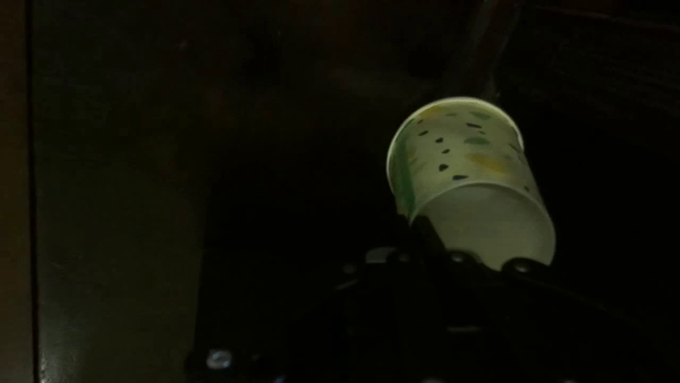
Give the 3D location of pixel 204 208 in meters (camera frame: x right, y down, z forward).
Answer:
(-0.089, 0.009, 0.250)

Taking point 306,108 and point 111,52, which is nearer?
point 111,52

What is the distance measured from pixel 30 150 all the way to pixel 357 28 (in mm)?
187

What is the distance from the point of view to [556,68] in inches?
8.21

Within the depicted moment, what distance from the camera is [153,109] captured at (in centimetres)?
21.1

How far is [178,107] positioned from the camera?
0.214 m

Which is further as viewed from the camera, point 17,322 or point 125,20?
point 17,322

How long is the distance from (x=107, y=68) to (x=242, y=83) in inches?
2.59

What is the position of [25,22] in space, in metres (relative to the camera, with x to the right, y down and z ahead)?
(-0.145, -0.079, 0.178)

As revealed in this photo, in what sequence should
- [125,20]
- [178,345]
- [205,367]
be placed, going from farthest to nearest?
[178,345] > [125,20] > [205,367]

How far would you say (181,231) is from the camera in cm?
25.5

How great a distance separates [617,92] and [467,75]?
8.8 centimetres

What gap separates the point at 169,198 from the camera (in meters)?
0.241

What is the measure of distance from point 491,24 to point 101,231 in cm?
26.9

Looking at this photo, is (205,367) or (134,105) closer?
(205,367)

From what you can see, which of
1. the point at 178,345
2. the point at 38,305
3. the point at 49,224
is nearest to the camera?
the point at 49,224

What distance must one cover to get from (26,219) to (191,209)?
0.090 m

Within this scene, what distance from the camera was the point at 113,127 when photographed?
211mm

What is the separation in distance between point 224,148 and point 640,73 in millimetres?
211

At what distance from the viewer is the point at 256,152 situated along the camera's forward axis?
0.239 m

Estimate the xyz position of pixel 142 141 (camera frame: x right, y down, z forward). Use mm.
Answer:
(-112, -30, 219)

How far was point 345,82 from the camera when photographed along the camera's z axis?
231 mm

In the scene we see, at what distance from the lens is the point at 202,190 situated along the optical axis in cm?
24.3
